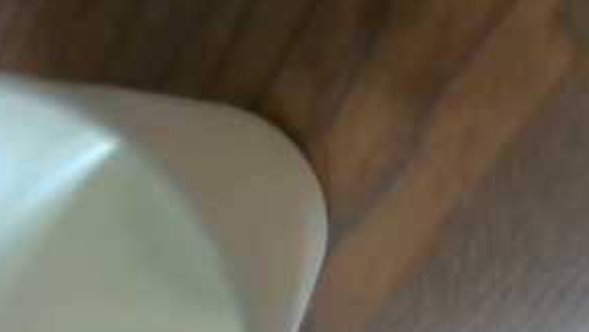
the surface at (378, 41) z distance from camera (mm): 158
the surface at (492, 172) range from camera (mm): 154
the surface at (19, 66) observed depth (mm): 186
the surface at (337, 137) depth value (mm): 164
